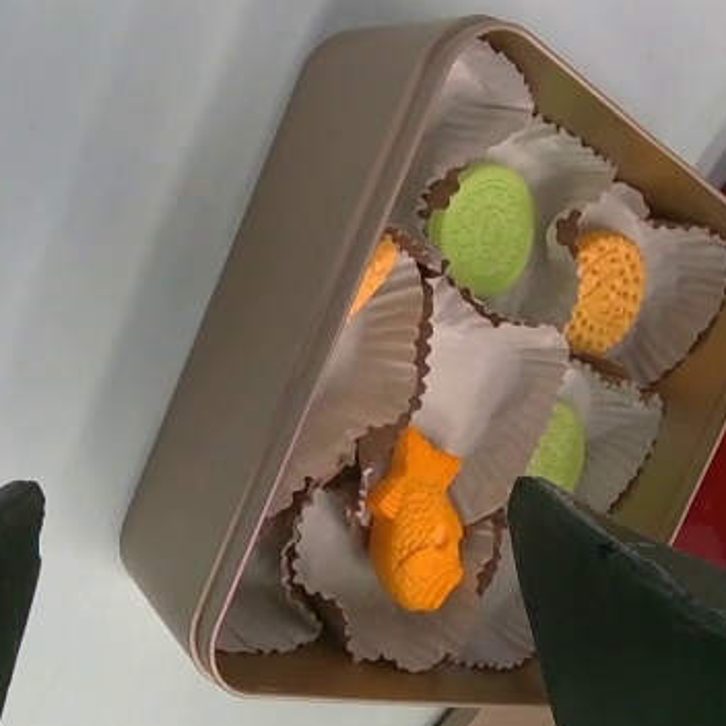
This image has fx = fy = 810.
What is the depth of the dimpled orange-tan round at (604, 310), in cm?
30.8
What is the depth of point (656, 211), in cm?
28.7
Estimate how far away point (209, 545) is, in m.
0.203
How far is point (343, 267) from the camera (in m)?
0.190
